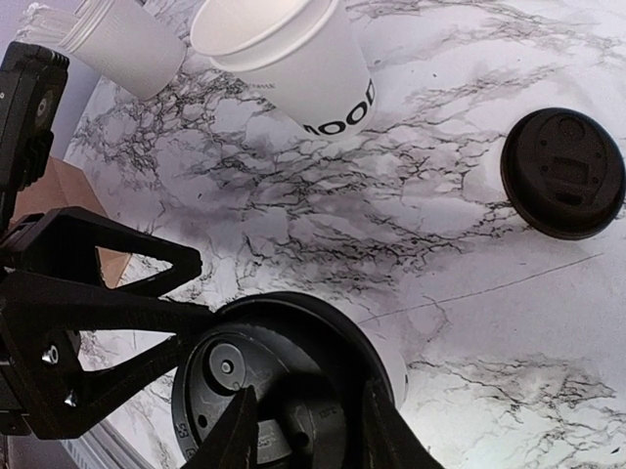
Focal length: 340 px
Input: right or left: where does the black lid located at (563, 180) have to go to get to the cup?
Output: left
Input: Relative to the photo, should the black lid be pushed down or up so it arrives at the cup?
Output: up
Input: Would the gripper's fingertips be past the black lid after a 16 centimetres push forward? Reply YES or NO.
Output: YES
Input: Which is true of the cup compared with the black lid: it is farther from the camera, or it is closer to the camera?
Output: farther
